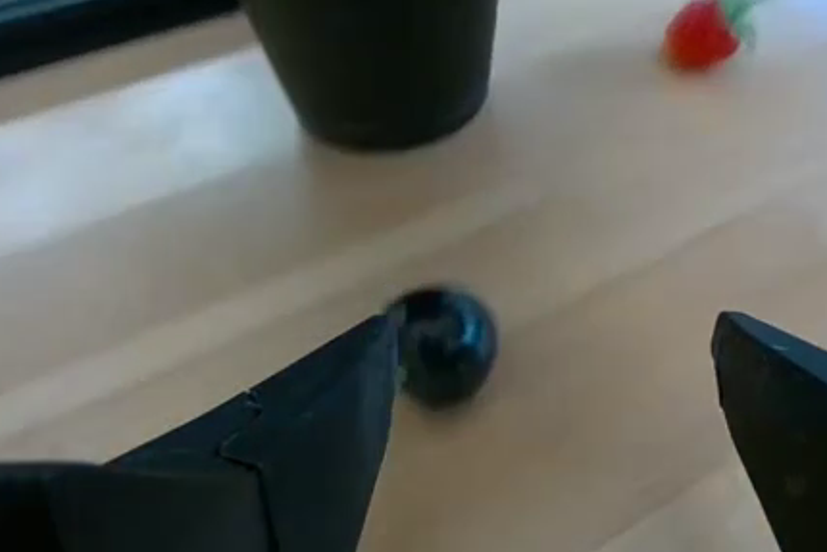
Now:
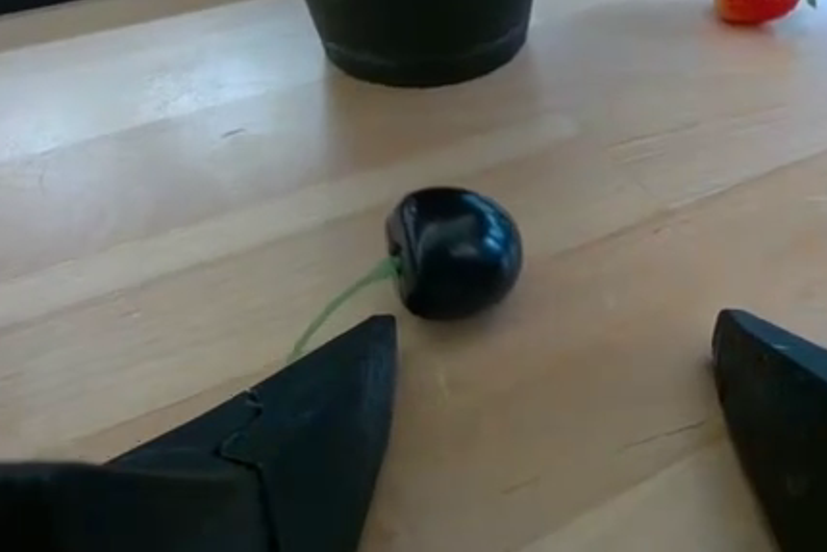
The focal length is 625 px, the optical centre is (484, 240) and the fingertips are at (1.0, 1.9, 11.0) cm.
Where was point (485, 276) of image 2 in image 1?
[466, 367]
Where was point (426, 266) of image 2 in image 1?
[409, 361]
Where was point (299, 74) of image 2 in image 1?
[277, 141]
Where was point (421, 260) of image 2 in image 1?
[405, 356]
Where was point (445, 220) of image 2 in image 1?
[430, 321]
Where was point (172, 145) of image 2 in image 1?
[166, 227]
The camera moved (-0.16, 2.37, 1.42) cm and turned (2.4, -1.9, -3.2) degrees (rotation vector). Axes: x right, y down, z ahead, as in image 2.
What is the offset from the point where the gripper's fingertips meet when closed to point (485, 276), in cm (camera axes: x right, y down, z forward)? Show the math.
Same point in image 1: (466, 367)
Lens distortion: small
Corrected for the turn = (466, 367) rotated by (-2.4, 1.9, 3.2) degrees = (479, 394)
Shift in y = 394 - 276 = 118 px
Pixels from centre = 394 - 240 = 154 px
Depth = (focal length * move down - pixels from centre * move ahead) / shift = (625 * 2.37 - 154 * 1.42) / 118 = (1481.25 - 218.68) / 118 = 1262.57 / 118 = 10.7 cm
Right of the camera = (x - centre x) * depth / focal length = (485 - 484) * 10.7 / 625 = 0.0 cm
Down from the camera = (y - centre y) * depth / focal length = (276 - 240) * 10.7 / 625 = 0.6 cm
From the fingertips = (right, down, depth) - fingertips = (0.0, 0.6, 10.7) - (1.0, 1.9, 11.0) = (-1.0, -1.3, -0.3) cm
Between the fingers? maybe
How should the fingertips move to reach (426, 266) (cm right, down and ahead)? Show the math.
Same point in image 1: (409, 361)
Lens distortion: small
Corrected for the turn = (409, 361) rotated by (-2.4, 1.9, 3.2) degrees = (422, 384)
Shift in y = 384 - 266 = 118 px
Pixels from centre = 384 - 240 = 144 px
Depth = (focal length * move down - pixels from centre * move ahead) / shift = (625 * 2.37 - 144 * 1.42) / 118 = (1481.25 - 204.48) / 118 = 1276.77 / 118 = 10.8 cm
Right of the camera = (x - centre x) * depth / focal length = (426 - 484) * 10.8 / 625 = -1.0 cm
Down from the camera = (y - centre y) * depth / focal length = (266 - 240) * 10.8 / 625 = 0.4 cm
From the fingertips = (right, down, depth) - fingertips = (-1.0, 0.4, 10.8) - (1.0, 1.9, 11.0) = (-2.0, -1.5, -0.2) cm
Between the fingers? maybe
